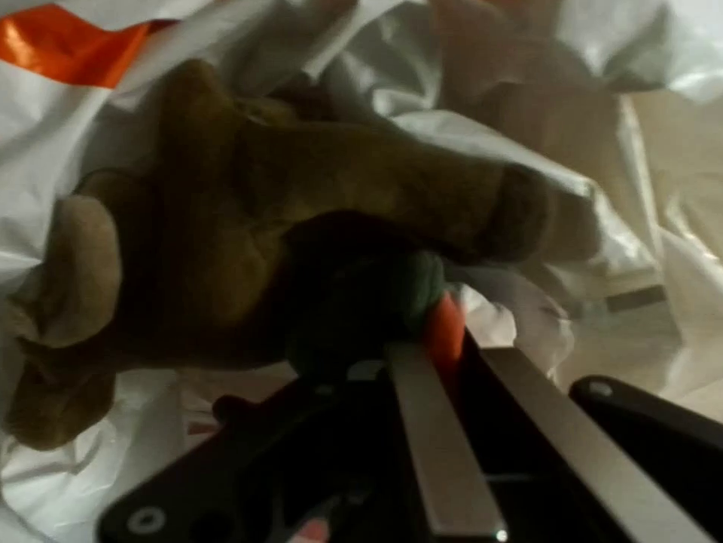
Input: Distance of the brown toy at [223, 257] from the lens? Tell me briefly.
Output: Around 6.7 inches.
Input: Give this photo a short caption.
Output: Gripper reaching toward a plush toy
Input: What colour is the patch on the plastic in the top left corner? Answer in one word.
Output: Orange
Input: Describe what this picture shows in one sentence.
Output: A dark gripper reaches in from the bottom toward a brown stuffed animal lying on crinkled, mostly white plastic.
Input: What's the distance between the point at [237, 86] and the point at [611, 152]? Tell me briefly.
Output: They're about 4.6 inches apart.
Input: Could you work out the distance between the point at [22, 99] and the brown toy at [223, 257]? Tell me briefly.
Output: Best guess: 2.9 inches.
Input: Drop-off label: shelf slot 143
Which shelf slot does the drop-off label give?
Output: Slot 143
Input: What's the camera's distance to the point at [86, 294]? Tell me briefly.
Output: Close to 7.0 inches.
